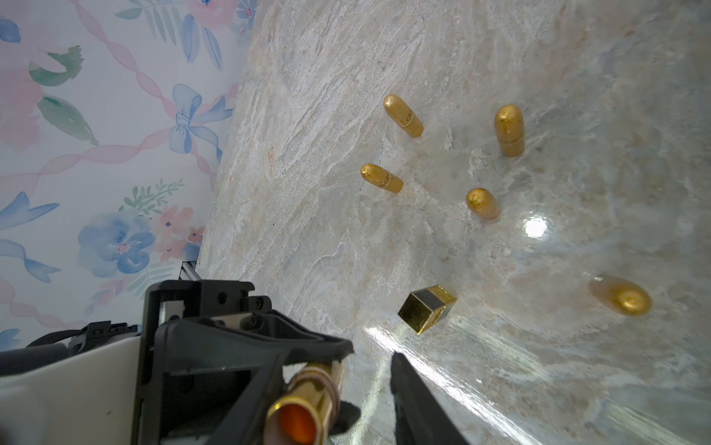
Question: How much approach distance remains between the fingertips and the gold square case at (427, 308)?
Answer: 8.7cm

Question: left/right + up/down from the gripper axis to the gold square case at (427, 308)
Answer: right: 6.8cm; down: 5.7cm

